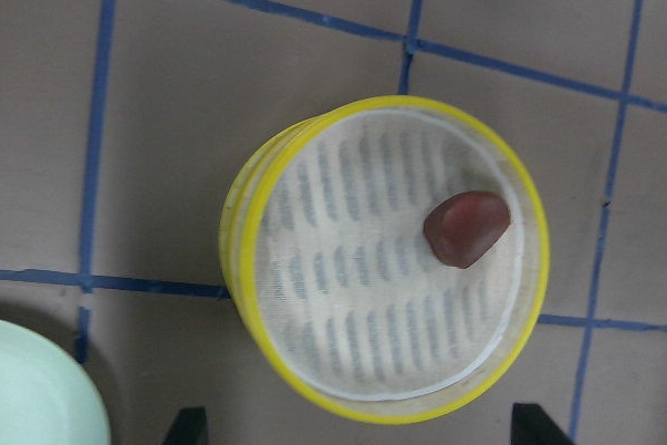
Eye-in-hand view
Question: Tell me how the hand must move, in its own frame, to be at the pale green plate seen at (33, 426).
Answer: Left by 0.235 metres, down by 0.117 metres, forward by 0.226 metres

